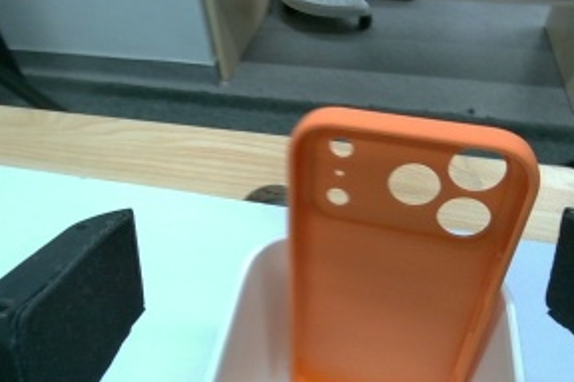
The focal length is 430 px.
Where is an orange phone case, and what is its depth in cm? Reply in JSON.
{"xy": [397, 277], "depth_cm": 16.0}
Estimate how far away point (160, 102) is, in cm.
147.6
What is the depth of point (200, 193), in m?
0.319
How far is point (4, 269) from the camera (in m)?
0.281
